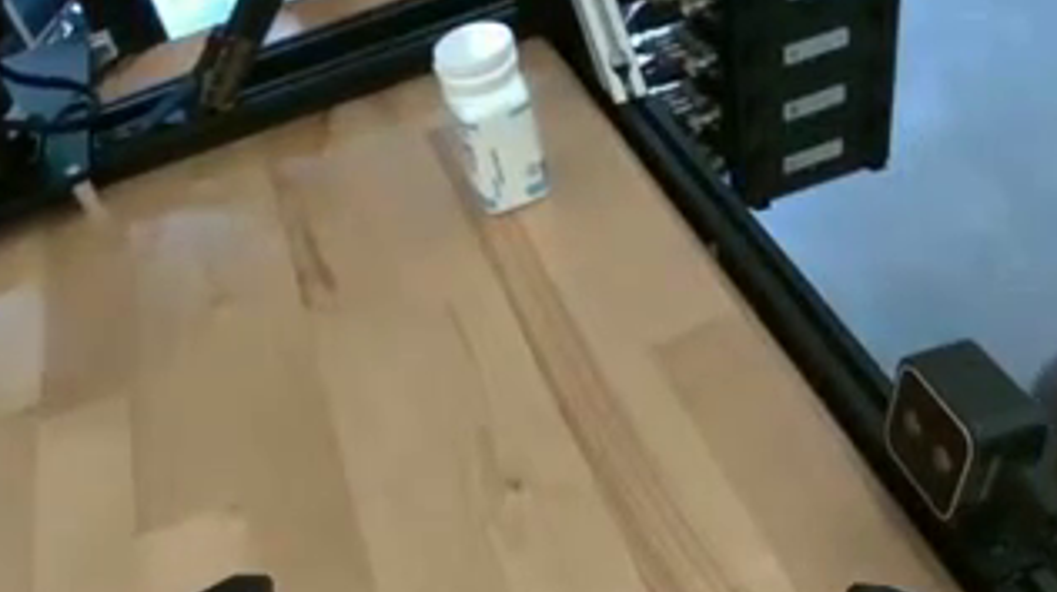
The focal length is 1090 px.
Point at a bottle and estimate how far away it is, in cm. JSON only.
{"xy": [476, 51], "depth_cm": 52.0}
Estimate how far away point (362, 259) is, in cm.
56.8
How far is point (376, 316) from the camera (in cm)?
53.2
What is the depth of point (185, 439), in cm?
50.1
